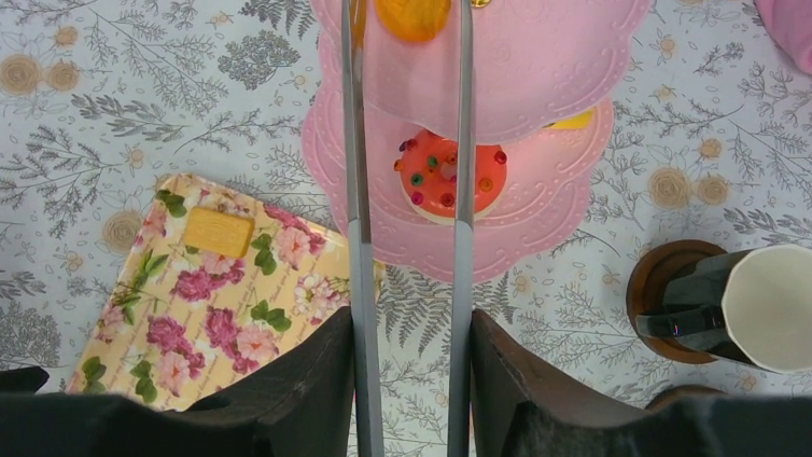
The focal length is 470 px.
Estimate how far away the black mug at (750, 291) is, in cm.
30.7
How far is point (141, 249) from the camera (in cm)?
40.2
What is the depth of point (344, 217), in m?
0.41
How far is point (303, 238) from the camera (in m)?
0.41
